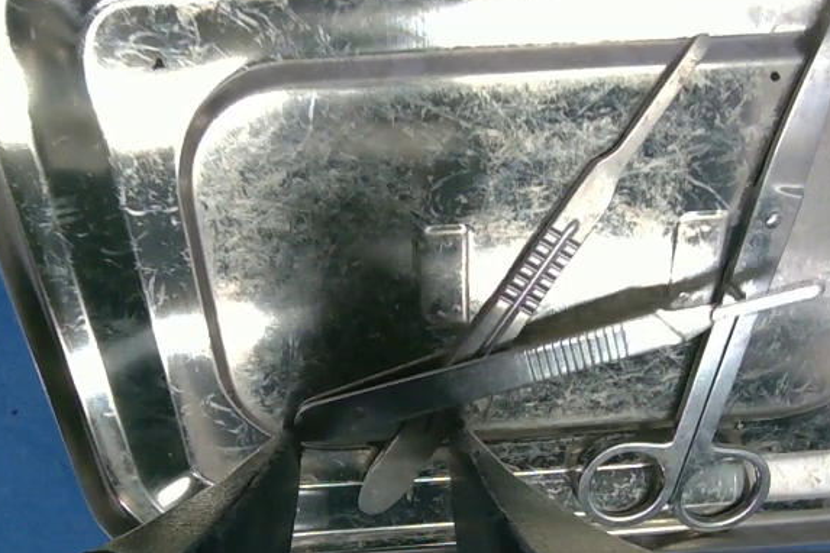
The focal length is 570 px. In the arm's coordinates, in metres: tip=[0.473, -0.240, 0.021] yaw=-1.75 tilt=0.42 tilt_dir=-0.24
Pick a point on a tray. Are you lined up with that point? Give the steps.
Tray: pixel (251, 200)
Going straight down, the gripper lands at: (376, 435)
Gap right in the picture ≈ -0.025 m
Gap up in the picture ≈ 0.061 m
Picture right, in the arm's axes = (cos(yaw), sin(yaw)) = (cos(-1.75), sin(-1.75)) = (-0.178, -0.984)
Picture up, in the arm's axes = (-sin(yaw), cos(yaw)) = (0.984, -0.178)
Move = gap right × picture right + gap up × picture up = -0.025 × (-0.178, -0.984) + 0.061 × (0.984, -0.178) = (0.064, 0.014) m
Goal = tip + move = (0.473, -0.240) + (0.064, 0.014) = (0.537, -0.226) m
Distance to move = √(0.064² + 0.014²) = 0.066 m
Lined up (within 0.02 m)? 0.066 ≥ 0.02, so no
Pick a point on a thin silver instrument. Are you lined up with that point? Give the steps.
Thin silver instrument: pixel (545, 256)
Going straight down, the gripper lands at: (376, 435)
Gap right in the picture ≈ 0.040 m
Gap up in the picture ≈ 0.049 m
Picture right, in the arm's axes = (cos(yaw), sin(yaw)) = (cos(-1.75), sin(-1.75)) = (-0.178, -0.984)
Picture up, in the arm's axes = (-sin(yaw), cos(yaw)) = (0.984, -0.178)
Move = gap right × picture right + gap up × picture up = 0.040 × (-0.178, -0.984) + 0.049 × (0.984, -0.178) = (0.041, -0.048) m
Goal = tip + move = (0.473, -0.240) + (0.041, -0.048) = (0.514, -0.288) m
Distance to move = √(0.041² + (-0.048)²) = 0.063 m
Lined up (within 0.02 m)? 0.063 ≥ 0.02, so no
